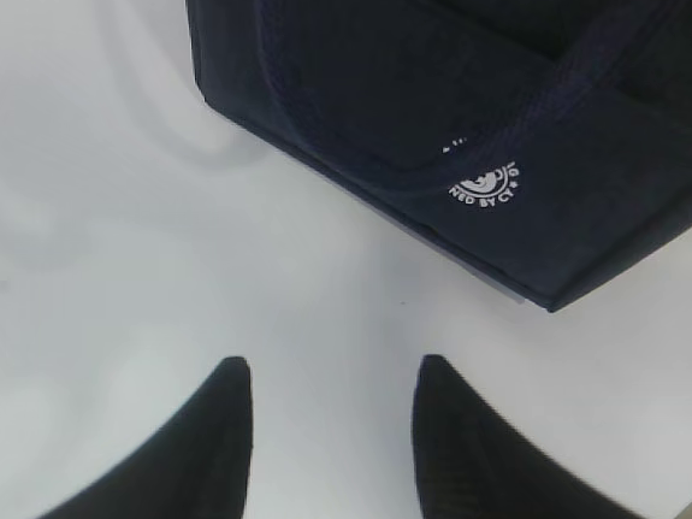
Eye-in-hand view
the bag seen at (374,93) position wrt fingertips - Right: 18mm, up: 46mm and forward: 148mm
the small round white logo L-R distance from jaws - Right: 66mm
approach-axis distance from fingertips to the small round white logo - 133mm
